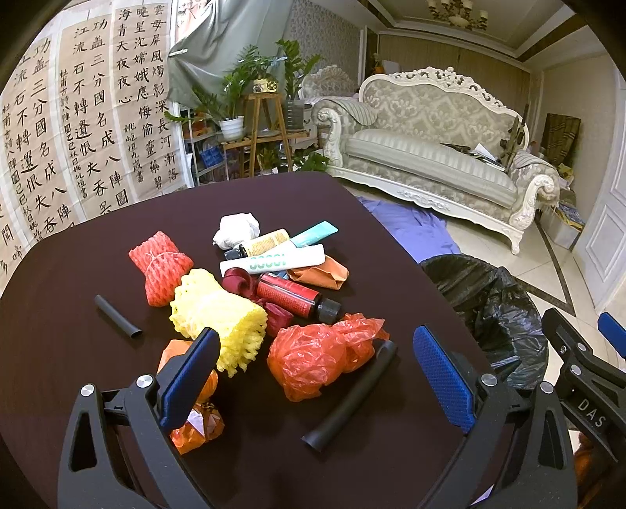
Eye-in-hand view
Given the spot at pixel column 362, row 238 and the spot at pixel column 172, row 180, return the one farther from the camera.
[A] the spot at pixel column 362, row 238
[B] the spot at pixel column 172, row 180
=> B
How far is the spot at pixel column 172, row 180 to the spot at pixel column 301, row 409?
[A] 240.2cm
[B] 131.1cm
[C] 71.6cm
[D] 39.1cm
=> B
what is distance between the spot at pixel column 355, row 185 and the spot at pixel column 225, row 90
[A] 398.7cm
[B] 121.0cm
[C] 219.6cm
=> B
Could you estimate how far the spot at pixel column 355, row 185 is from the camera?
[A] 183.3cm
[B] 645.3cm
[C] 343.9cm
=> A
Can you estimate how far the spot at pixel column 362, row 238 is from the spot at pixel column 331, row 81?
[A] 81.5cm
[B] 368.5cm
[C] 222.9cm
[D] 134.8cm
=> B
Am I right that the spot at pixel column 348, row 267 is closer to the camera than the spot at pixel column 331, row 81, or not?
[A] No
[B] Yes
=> B
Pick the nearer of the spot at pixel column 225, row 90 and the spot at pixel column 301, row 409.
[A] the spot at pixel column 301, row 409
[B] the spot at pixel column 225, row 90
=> A
